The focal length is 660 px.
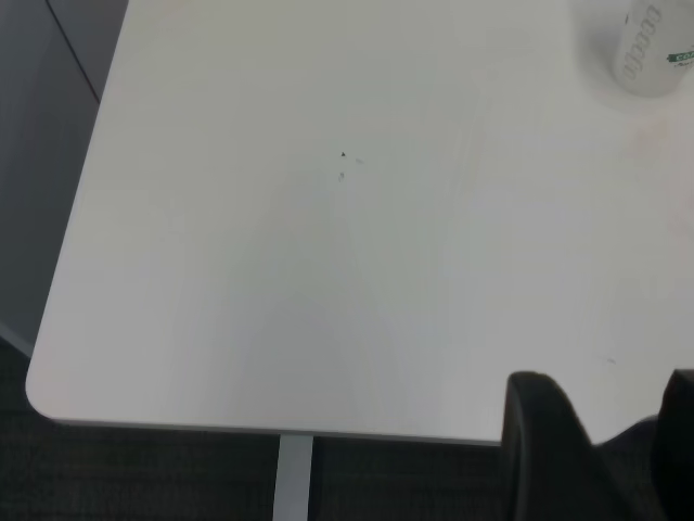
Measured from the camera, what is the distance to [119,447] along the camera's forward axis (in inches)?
53.25

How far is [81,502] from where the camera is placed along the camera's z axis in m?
1.31

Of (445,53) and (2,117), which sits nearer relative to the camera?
(445,53)

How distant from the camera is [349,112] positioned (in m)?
0.58

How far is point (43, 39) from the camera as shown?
90.7 centimetres

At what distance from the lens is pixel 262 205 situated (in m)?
0.55

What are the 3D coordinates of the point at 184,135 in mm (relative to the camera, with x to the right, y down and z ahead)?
(-147, -116, 579)

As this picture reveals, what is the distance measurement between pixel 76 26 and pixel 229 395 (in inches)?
28.96

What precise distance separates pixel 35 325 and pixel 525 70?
79.9cm

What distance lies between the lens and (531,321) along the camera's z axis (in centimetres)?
49.7

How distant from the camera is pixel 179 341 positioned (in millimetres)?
497

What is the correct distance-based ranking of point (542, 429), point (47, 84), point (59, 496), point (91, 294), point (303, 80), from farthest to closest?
point (59, 496)
point (47, 84)
point (303, 80)
point (91, 294)
point (542, 429)

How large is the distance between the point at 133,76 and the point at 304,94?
157 mm

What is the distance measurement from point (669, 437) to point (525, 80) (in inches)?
20.60

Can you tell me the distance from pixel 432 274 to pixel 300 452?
0.91 m

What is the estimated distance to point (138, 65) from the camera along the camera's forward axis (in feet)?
2.01

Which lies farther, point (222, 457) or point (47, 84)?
point (222, 457)

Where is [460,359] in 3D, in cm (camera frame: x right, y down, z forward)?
(7.7, 6.7, 48.6)

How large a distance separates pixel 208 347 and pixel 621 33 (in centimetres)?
43.3

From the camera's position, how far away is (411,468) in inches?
51.68

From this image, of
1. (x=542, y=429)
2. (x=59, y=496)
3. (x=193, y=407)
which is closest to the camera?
(x=542, y=429)

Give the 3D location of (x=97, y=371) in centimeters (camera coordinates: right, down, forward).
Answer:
(-18.8, 7.6, 48.9)

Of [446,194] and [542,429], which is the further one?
[446,194]
